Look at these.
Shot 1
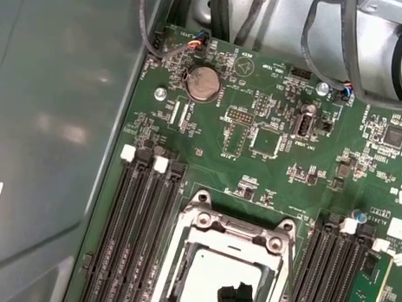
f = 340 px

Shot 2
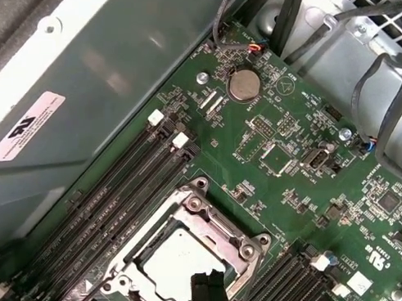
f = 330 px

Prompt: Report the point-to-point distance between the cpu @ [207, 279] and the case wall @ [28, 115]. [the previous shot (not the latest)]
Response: 14.0 cm

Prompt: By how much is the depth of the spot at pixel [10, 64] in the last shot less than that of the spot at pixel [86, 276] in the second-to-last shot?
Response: 15.2 cm

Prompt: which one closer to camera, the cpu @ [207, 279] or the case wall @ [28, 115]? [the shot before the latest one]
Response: The case wall

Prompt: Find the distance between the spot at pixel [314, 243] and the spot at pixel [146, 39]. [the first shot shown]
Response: 15.3 cm

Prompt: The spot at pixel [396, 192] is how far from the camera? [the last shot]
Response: 22.0 cm

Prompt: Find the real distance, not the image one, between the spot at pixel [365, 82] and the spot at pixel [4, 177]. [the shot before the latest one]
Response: 21.2 cm

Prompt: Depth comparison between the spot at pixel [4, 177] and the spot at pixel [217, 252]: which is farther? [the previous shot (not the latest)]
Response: The spot at pixel [217, 252]

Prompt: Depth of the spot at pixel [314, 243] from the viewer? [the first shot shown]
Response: 20.6 cm

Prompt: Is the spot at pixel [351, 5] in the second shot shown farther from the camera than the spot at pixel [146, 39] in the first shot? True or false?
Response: True

